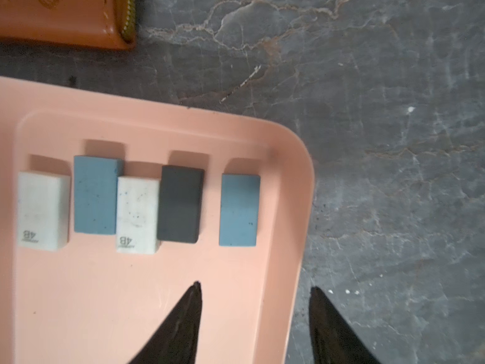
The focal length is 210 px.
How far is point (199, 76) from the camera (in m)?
0.139
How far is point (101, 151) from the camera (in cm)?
13.6
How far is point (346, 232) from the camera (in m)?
0.159
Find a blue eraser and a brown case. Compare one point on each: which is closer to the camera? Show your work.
Blue eraser: pixel (239, 210), depth ≈ 13.9 cm
Brown case: pixel (49, 16), depth ≈ 10.3 cm
Depths: 10.3 < 13.9
Closer to the camera: brown case
